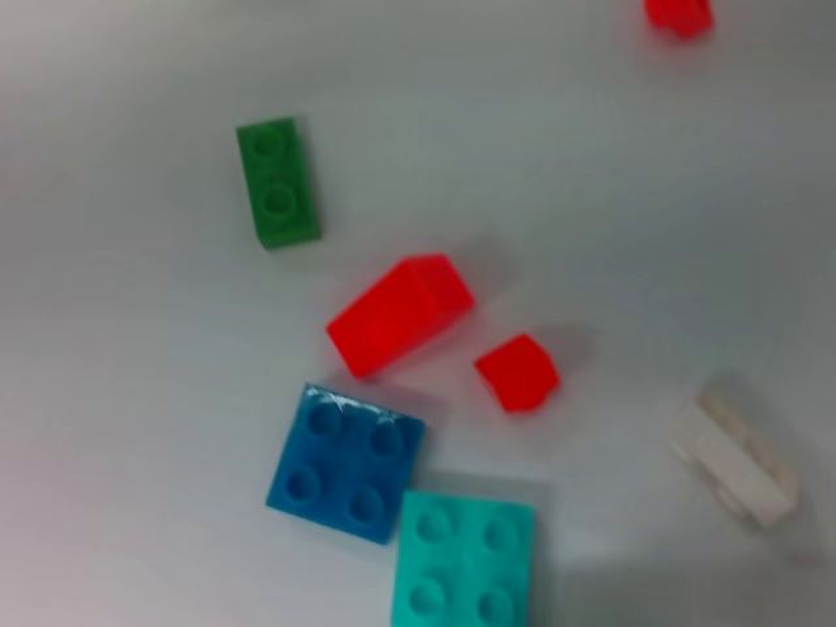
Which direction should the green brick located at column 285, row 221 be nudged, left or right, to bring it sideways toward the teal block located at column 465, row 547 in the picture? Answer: Right.
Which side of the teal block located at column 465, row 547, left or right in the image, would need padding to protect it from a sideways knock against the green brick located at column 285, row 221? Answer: Left.
